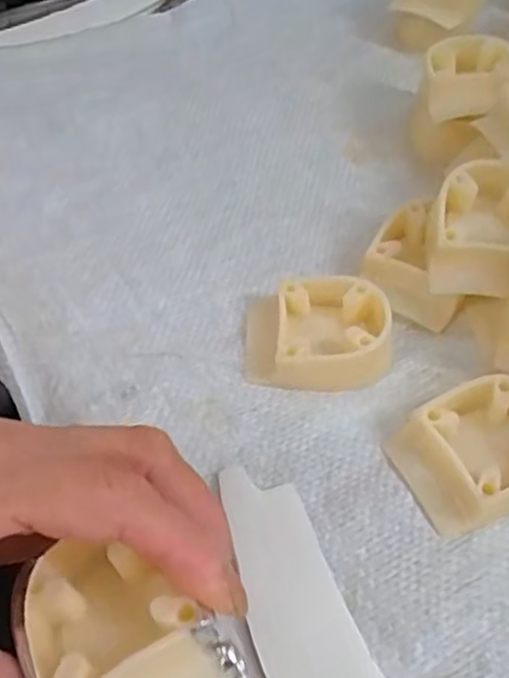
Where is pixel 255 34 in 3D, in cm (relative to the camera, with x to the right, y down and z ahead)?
(0.1, -19.9, 45.2)

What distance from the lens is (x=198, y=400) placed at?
282 mm

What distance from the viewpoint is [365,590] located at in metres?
0.236

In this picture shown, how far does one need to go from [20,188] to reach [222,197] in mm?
104

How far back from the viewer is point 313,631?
0.724 ft

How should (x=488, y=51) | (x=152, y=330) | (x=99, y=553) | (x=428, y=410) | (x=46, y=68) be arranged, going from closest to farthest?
(x=99, y=553) → (x=428, y=410) → (x=152, y=330) → (x=488, y=51) → (x=46, y=68)

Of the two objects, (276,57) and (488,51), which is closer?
(488,51)

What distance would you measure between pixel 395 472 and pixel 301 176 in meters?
0.178

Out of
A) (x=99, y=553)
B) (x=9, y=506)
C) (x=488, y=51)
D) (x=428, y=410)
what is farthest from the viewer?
(x=488, y=51)

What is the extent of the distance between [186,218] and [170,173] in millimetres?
37

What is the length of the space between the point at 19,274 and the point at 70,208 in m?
0.048

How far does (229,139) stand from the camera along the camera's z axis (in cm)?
38.4

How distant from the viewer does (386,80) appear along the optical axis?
419 millimetres

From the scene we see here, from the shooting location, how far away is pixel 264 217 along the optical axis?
0.353m

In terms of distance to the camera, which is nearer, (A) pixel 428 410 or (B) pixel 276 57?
(A) pixel 428 410

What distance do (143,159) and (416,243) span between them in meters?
0.154

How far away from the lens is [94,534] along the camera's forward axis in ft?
0.527

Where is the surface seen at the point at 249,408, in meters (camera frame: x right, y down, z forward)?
(-0.002, 0.029, 0.279)

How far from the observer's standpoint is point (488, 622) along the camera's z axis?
0.746 ft

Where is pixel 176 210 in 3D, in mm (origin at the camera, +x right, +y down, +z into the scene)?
(-40, -66, 353)

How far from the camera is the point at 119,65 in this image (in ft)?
1.388

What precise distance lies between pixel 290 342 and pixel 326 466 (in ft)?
0.173

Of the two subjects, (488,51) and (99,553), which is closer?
(99,553)
